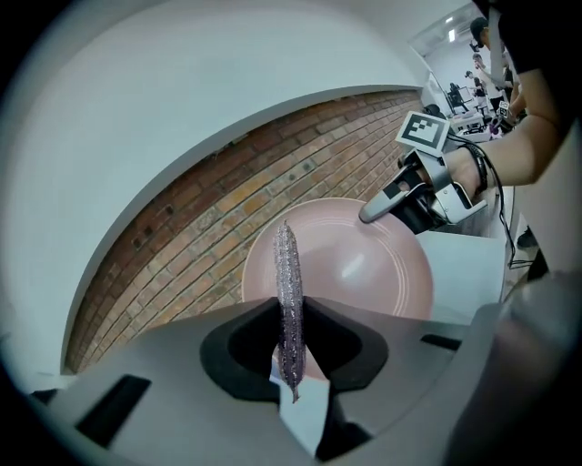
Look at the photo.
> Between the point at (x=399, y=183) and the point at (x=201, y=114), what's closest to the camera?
point at (x=399, y=183)
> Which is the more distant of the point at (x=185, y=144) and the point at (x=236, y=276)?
point at (x=236, y=276)
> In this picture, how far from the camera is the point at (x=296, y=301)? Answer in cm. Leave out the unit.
8.9
